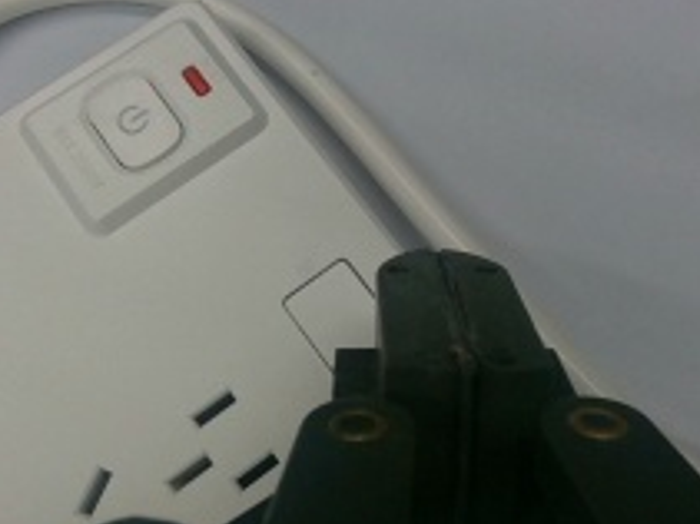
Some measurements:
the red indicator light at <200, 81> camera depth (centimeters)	13.6
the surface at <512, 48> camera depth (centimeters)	16.5
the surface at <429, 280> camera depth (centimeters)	9.4
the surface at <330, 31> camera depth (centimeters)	16.7
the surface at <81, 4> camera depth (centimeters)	16.9
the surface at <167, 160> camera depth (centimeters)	13.1
